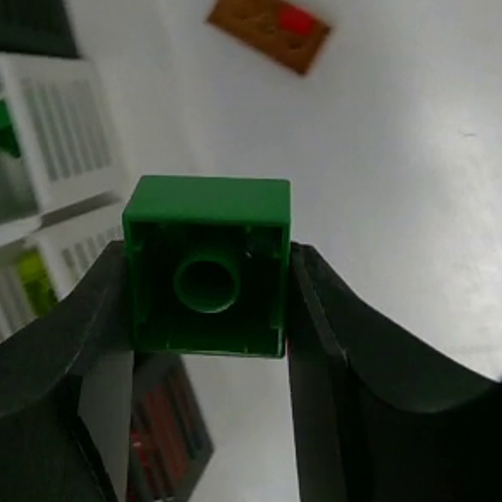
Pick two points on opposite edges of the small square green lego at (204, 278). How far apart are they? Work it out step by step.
Real span: about 3.5 cm
Edges: (202, 352), (209, 178)
Span in pixels = sqrt((209 - 202)^2 + (352 - 178)^2) = 174 px
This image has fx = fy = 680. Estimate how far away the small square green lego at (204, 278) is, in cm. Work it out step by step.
Distance from the camera = focal length * real span / span in pixels = 680 * 3.5 / 174 = 13.7 cm
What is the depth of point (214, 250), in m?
0.130
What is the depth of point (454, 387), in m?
0.072
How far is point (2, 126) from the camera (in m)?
0.379
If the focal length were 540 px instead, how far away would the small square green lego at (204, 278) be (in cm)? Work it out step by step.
Distance from the camera = focal length * real span / span in pixels = 540 * 3.5 / 174 = 10.9 cm
